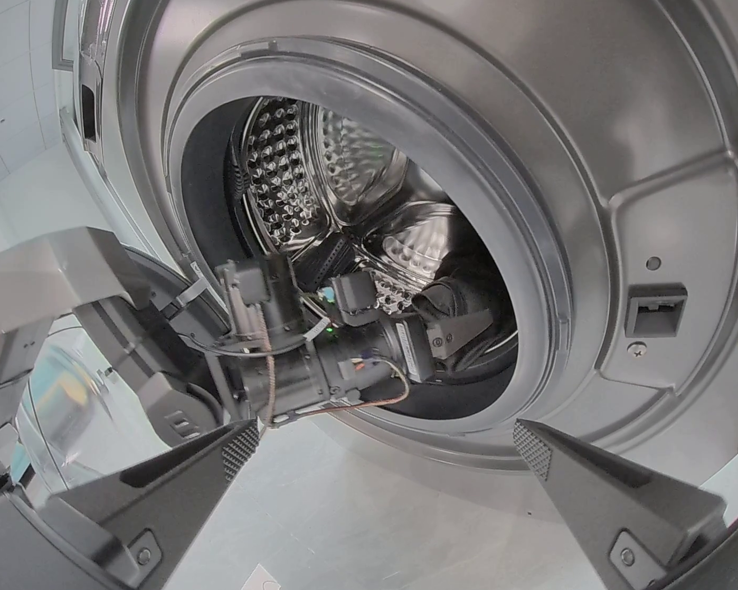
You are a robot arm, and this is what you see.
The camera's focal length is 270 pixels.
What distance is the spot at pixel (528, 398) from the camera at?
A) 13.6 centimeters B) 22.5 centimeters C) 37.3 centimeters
A

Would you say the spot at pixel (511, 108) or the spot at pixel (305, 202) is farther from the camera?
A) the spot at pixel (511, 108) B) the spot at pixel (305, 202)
B

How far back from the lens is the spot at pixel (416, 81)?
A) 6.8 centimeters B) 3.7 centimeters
A

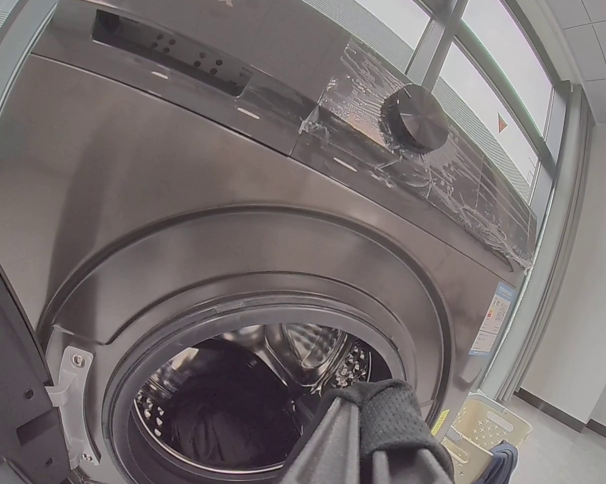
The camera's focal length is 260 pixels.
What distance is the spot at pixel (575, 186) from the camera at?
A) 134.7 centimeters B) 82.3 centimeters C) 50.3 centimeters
A

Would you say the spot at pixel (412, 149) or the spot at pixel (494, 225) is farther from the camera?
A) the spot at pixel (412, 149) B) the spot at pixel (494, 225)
B

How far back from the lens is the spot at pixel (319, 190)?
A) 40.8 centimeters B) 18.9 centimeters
B

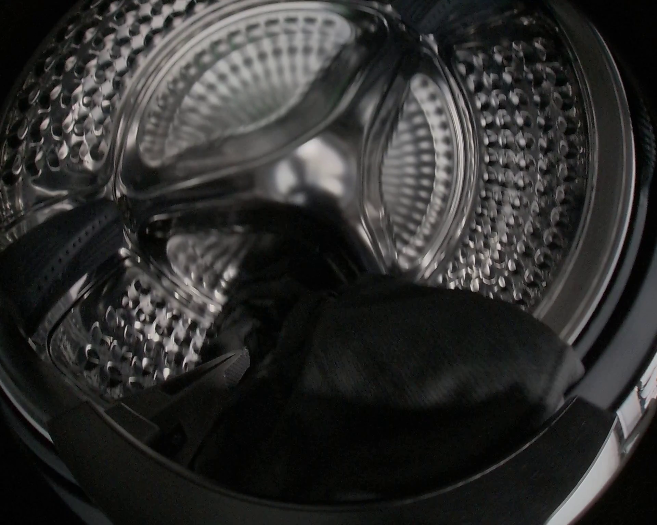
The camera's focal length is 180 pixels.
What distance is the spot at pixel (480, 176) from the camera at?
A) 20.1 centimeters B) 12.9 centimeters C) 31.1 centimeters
A

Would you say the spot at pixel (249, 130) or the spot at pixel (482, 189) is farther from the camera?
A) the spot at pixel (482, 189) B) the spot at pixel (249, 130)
A

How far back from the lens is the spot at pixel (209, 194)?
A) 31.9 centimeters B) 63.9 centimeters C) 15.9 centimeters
C

